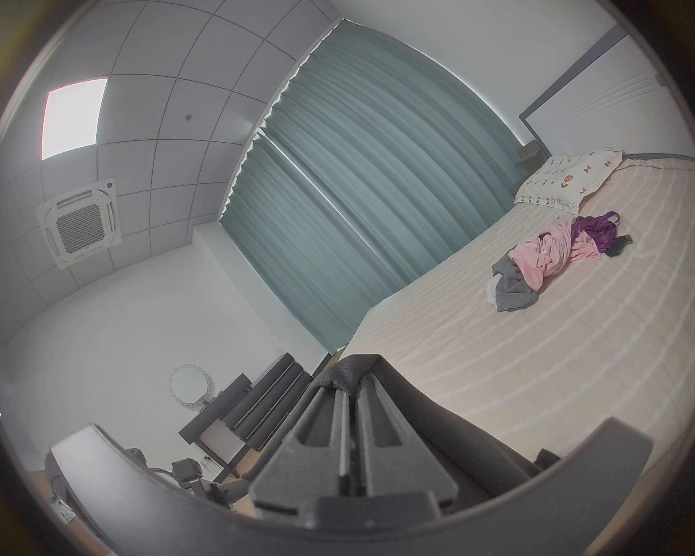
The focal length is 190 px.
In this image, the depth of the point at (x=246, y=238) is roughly 2.60 m.
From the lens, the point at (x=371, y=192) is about 1.66 m away.
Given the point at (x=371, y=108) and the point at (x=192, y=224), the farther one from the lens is the point at (x=192, y=224).
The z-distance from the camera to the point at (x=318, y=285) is 2.35 m.
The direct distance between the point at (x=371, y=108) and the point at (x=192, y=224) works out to 2.84 m.
